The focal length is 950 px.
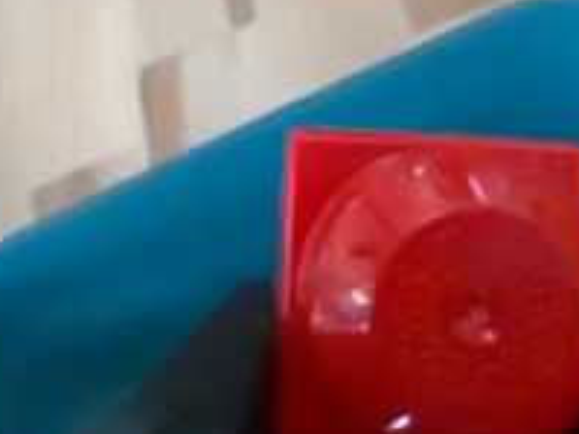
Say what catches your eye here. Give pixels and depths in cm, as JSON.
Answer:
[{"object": "red block", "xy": [449, 327], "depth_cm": 7.6}]

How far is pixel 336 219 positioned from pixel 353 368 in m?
0.01

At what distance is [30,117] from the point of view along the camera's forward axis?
31.3 centimetres

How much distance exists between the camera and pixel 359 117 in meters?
0.18

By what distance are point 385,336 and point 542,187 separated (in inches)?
0.75

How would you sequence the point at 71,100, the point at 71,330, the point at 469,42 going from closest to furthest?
the point at 469,42 < the point at 71,330 < the point at 71,100

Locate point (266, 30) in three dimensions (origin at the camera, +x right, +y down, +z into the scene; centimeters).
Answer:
(-0.7, -5.7, 28.6)

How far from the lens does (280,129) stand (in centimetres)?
18.2

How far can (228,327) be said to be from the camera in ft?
0.30

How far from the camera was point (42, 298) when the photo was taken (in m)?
0.21

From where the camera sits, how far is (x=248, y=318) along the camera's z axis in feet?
0.31

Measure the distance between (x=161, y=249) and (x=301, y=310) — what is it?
123 millimetres

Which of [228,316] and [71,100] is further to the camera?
[71,100]

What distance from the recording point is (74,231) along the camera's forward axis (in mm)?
195

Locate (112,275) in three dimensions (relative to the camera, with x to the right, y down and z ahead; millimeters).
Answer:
(-39, 13, 207)

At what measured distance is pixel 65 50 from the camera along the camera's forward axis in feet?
1.04

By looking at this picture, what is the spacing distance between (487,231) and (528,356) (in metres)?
0.01
